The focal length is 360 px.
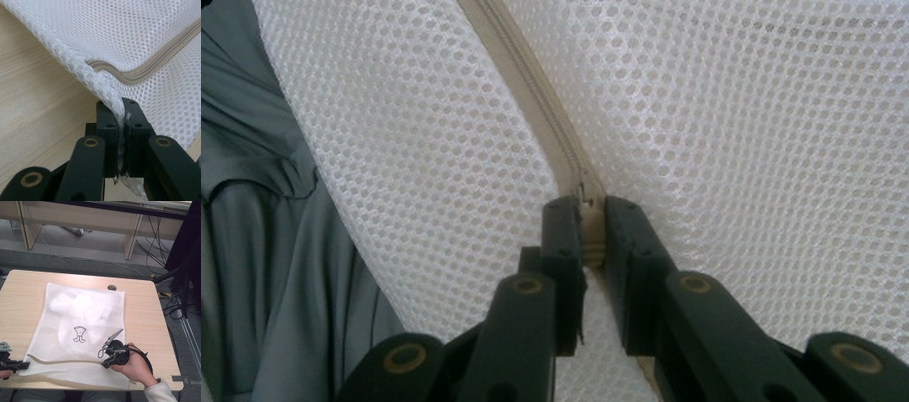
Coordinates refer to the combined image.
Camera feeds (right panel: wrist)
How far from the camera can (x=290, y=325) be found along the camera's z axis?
0.644ft

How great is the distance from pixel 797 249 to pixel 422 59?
13.6 centimetres

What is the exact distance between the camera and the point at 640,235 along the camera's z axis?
83 millimetres

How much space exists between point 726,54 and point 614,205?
0.193ft

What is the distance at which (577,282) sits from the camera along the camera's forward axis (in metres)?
0.07

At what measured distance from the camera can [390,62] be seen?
100mm

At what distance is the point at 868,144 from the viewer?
0.12 m

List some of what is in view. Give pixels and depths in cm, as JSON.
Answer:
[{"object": "beige zipper", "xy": [535, 92], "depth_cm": 10.3}]

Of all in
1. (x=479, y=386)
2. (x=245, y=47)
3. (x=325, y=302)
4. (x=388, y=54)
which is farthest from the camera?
(x=245, y=47)

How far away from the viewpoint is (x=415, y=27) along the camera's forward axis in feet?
0.32

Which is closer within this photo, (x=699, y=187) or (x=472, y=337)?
(x=472, y=337)

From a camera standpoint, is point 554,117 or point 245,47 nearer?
point 554,117

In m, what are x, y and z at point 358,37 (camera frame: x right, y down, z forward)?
(-0.056, -0.047, 0.103)

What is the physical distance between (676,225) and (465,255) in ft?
0.21

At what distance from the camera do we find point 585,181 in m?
0.11

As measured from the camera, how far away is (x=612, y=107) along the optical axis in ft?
0.39

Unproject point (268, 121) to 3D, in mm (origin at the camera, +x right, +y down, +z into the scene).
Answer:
(-184, -52, 232)

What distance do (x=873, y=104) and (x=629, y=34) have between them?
0.08 metres
